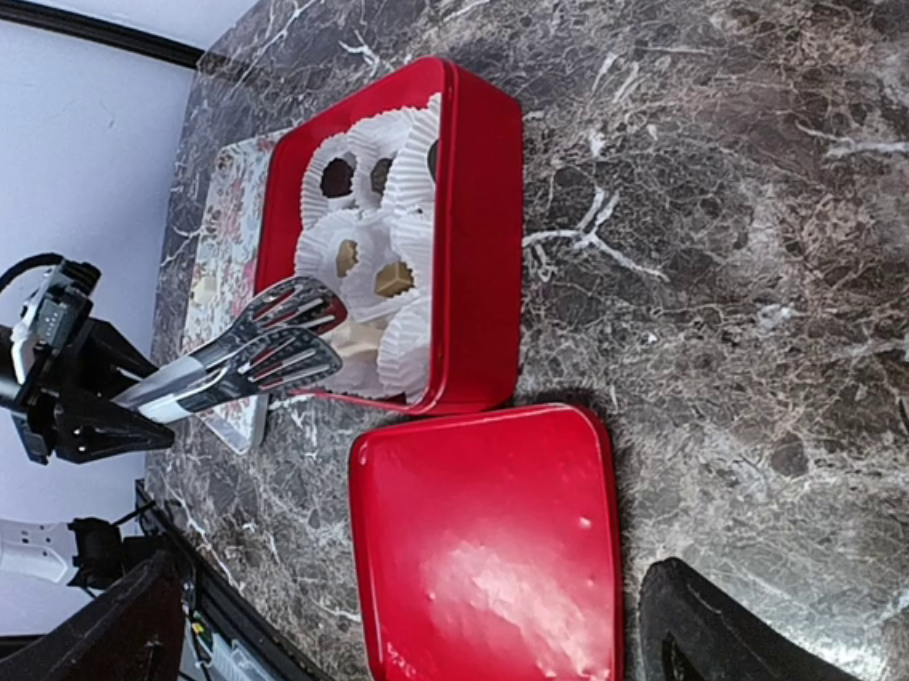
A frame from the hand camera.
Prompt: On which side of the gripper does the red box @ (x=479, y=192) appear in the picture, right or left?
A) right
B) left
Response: A

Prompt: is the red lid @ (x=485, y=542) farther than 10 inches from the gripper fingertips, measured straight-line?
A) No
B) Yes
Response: A

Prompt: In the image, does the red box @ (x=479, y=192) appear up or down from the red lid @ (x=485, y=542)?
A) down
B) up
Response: B

